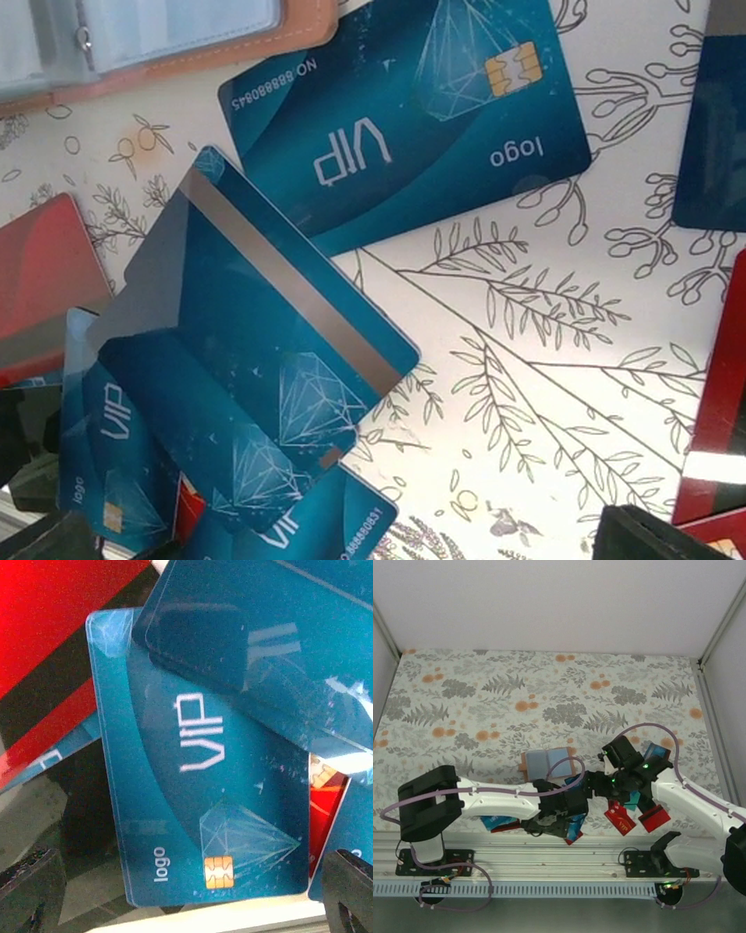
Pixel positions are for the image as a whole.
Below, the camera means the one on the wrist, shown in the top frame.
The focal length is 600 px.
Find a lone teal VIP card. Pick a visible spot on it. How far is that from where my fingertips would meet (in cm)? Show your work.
Where the fingertips would meet: pixel (352, 541), depth ≈ 9.5 cm
Lone teal VIP card: pixel (401, 108), depth ≈ 14.3 cm
Forward = object depth - fingertip depth = 14.3 - 9.5 = 4.8 cm
Right of the fingertips ≈ 1.3 cm
Down from the fingertips ≈ -8.7 cm
Straight-line distance = √(forward² + right² + down²) = √(4.8² + 1.3² + (-8.7)²) = 10.0 cm
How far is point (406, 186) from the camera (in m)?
0.148
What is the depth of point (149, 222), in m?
0.186
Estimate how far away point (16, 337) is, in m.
0.226
